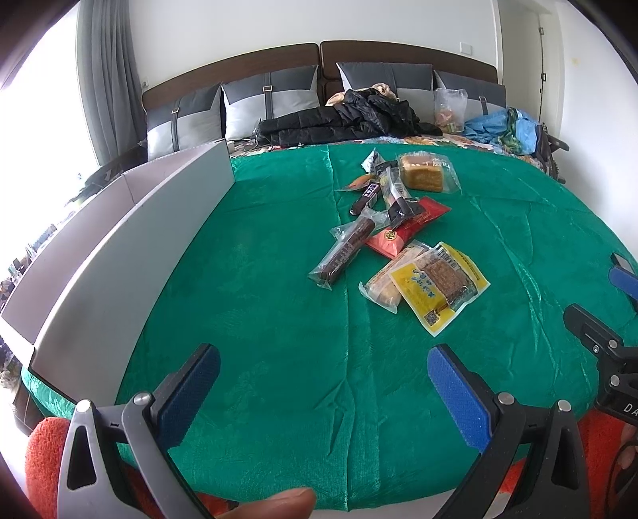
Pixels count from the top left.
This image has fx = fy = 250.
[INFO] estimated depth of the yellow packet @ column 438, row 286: 21.2 centimeters.
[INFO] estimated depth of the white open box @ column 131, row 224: 19.9 centimeters.
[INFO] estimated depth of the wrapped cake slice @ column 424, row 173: 36.4 centimeters.
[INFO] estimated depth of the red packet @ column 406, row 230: 26.4 centimeters.
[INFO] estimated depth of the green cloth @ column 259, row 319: 22.0 centimeters.
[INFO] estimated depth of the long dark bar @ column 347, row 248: 25.3 centimeters.
